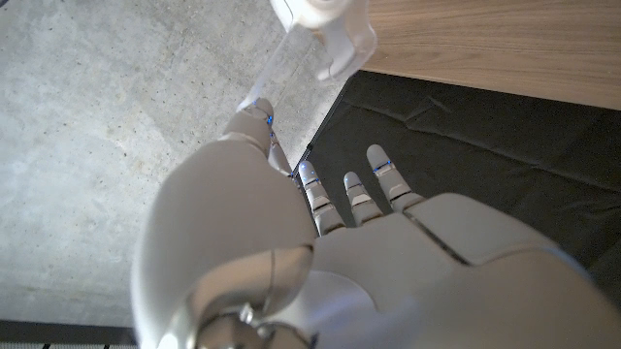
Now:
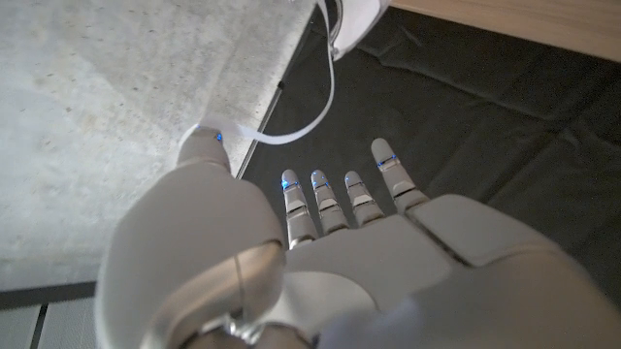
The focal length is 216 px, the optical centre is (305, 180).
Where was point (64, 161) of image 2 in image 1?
[109, 199]
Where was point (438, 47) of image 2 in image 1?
[467, 112]
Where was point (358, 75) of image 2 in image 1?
[384, 138]
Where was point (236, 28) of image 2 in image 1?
[274, 98]
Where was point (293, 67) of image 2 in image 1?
[322, 131]
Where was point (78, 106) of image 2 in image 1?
[133, 152]
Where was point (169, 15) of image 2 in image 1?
[221, 85]
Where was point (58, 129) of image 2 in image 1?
[112, 170]
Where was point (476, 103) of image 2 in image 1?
[520, 167]
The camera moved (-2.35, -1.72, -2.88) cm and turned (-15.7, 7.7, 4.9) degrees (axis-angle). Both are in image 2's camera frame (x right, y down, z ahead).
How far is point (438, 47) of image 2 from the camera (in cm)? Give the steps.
In image 1: (467, 112)
Lens distortion: small, but non-square pixels can throw off triangulation
Estimated depth ≈ 49.2 cm
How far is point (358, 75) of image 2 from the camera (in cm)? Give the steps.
In image 1: (384, 138)
Lens distortion: small, but non-square pixels can throw off triangulation
Estimated depth ≈ 62.9 cm
